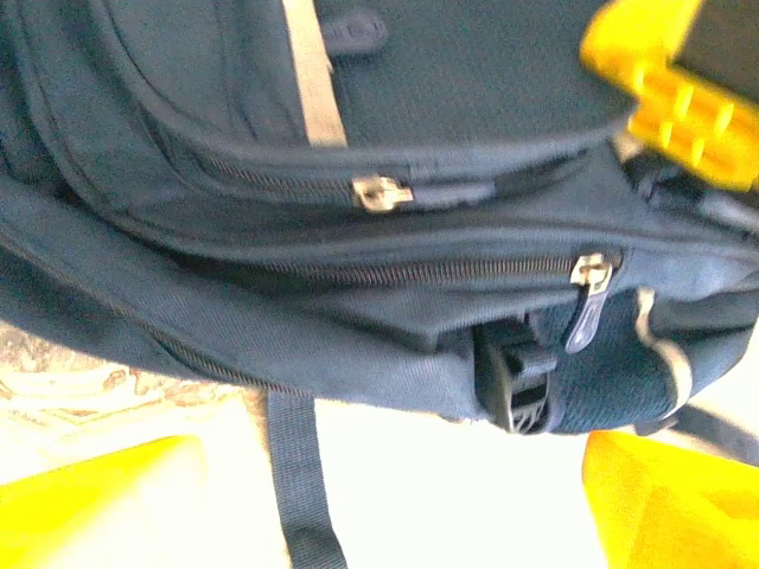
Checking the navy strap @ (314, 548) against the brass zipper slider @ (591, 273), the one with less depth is the brass zipper slider.
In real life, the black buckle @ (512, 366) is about 4.0 centimetres long.
